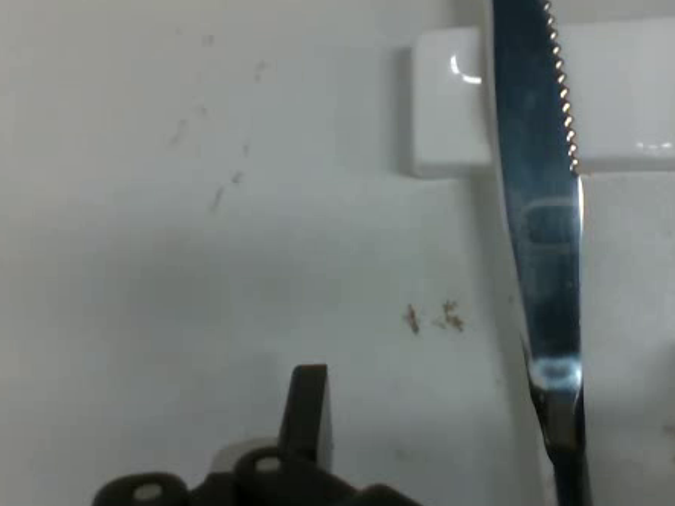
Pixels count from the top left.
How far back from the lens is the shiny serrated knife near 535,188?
8 inches
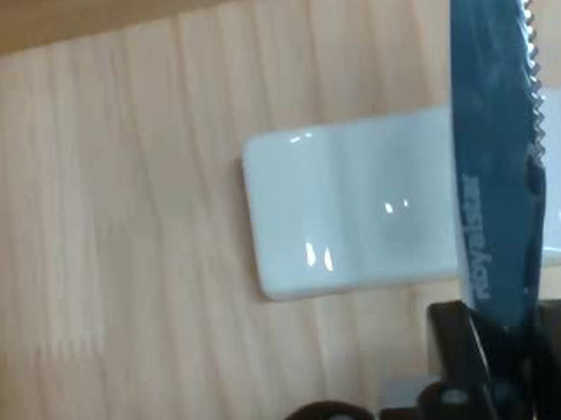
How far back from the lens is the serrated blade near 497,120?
7 inches
